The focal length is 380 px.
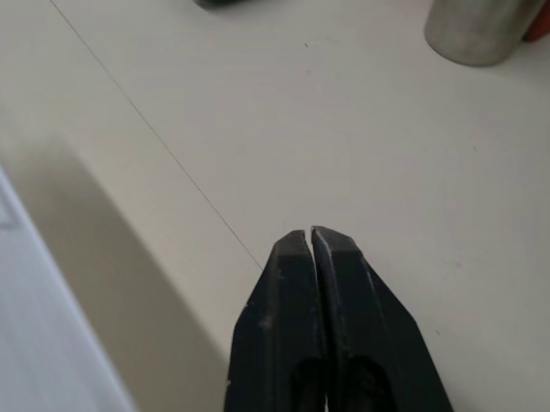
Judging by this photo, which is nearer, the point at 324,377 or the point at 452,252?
the point at 324,377

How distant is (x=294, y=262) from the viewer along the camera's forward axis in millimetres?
77

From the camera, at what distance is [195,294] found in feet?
0.633

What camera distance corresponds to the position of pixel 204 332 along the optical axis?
0.601 feet

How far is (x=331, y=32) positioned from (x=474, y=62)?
0.112 metres

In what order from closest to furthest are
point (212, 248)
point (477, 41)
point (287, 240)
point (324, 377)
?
point (324, 377)
point (287, 240)
point (212, 248)
point (477, 41)

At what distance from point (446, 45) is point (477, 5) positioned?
0.117 feet

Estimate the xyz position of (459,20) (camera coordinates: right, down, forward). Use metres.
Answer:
(0.133, -0.134, 0.272)

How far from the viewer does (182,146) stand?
0.793 ft

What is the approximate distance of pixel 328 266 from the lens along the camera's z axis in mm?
76

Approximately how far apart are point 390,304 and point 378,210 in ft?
0.525

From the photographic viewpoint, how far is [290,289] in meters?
0.070

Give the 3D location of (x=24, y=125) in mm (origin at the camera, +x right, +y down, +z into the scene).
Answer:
(-163, -52, 244)

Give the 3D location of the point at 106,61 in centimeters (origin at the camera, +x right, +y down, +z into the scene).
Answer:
(-12.5, -10.8, 28.1)

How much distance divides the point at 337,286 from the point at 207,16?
30.4cm

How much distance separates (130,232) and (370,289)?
16.9cm

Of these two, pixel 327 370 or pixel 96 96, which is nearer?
pixel 327 370

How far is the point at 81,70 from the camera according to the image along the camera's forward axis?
27.4 cm

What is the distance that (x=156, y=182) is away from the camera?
227 mm

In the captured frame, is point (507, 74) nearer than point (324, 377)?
No

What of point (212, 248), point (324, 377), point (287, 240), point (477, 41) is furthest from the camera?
point (477, 41)

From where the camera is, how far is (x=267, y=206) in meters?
0.221

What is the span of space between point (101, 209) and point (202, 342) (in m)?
0.096
